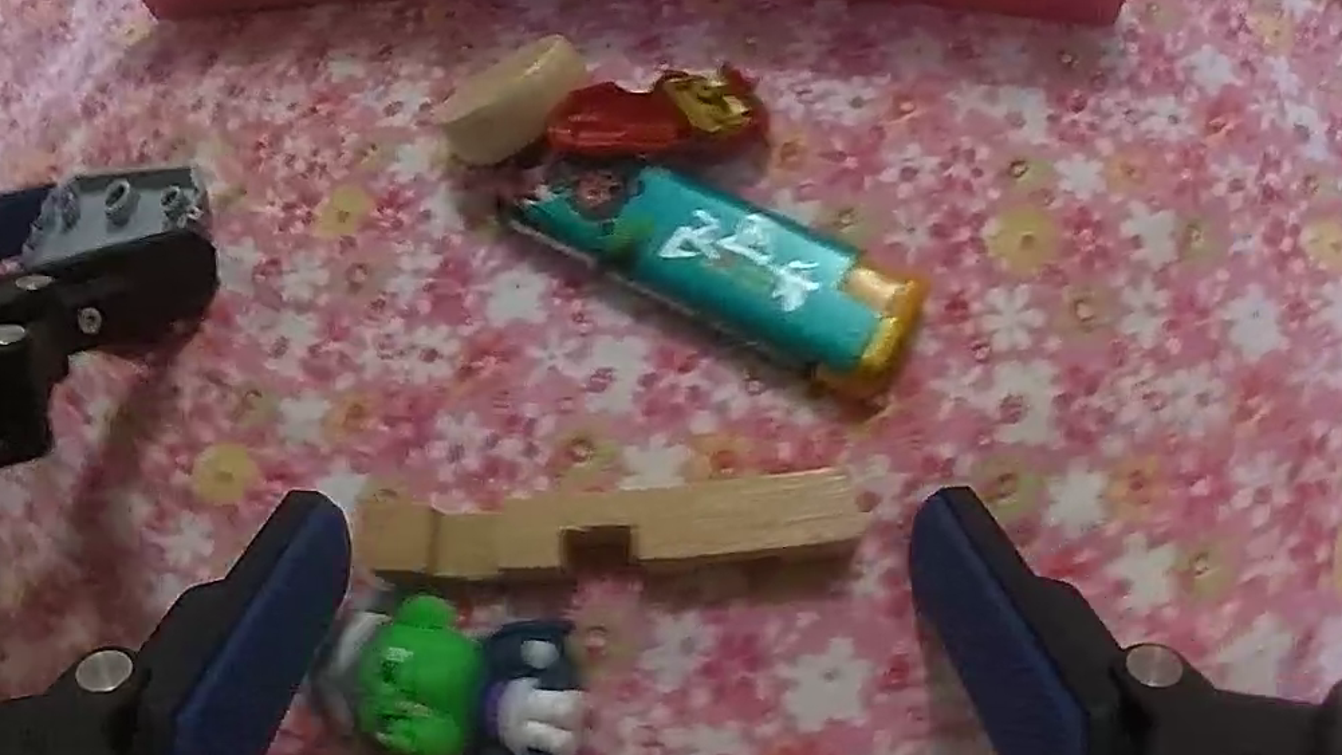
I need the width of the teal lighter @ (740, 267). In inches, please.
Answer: 0.8 in
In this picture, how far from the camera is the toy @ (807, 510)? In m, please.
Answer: 0.114 m
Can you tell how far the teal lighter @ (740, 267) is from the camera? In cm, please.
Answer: 13.4 cm
